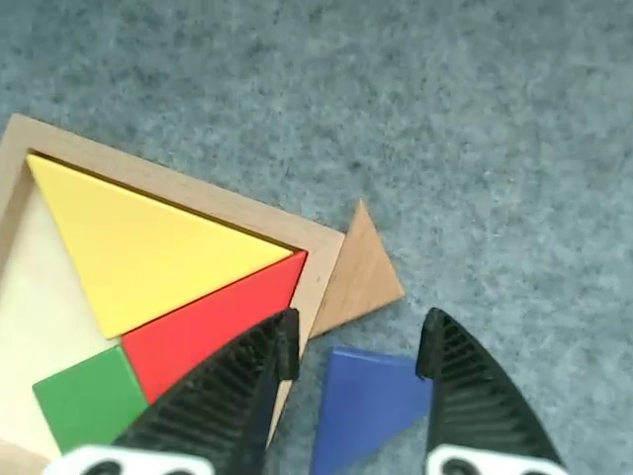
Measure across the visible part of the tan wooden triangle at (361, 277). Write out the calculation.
Real size ≈ 2.4 cm
Opposite edges: (335, 268), (404, 293)
Apparent size = √((404 - 335)² + (293 - 268)²) = 73 px
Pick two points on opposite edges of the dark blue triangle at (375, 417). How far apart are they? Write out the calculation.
Real size ≈ 2.9 cm
Opposite edges: (321, 408), (410, 424)
Apparent size = √((410 - 321)² + (424 - 408)²) = 90 px
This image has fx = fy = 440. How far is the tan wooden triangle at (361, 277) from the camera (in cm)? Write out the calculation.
Depth = focal length × real size / apparent size = 440 × 2.4 / 73 = 14.5 cm
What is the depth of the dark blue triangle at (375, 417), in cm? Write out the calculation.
Depth = focal length × real size / apparent size = 440 × 2.9 / 90 = 14.2 cm
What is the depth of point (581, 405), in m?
0.15
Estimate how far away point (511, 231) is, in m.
0.15
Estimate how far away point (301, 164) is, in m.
0.15
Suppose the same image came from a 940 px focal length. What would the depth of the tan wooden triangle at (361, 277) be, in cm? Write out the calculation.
Depth = focal length × real size / apparent size = 940 × 2.4 / 73 = 30.9 cm
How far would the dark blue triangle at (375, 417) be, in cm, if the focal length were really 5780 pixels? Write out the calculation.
Depth = focal length × real size / apparent size = 5780 × 2.9 / 90 = 186.2 cm
